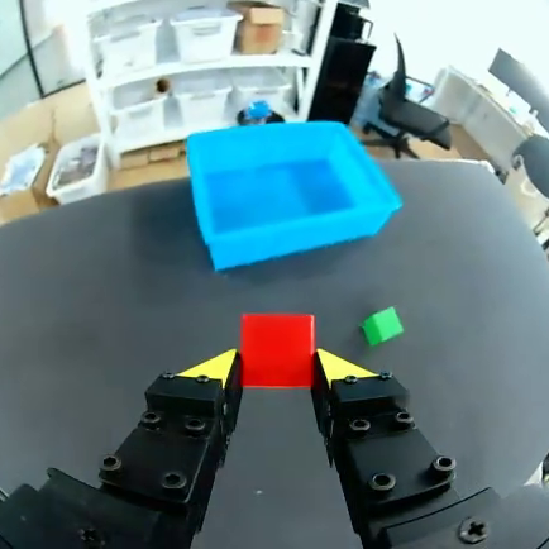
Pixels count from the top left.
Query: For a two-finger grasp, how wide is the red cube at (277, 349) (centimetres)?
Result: 3.2 centimetres.
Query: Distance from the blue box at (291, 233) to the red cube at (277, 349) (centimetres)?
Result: 17.8 centimetres.
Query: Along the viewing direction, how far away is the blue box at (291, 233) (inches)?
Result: 10.9 inches.
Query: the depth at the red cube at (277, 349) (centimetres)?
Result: 11.0 centimetres.
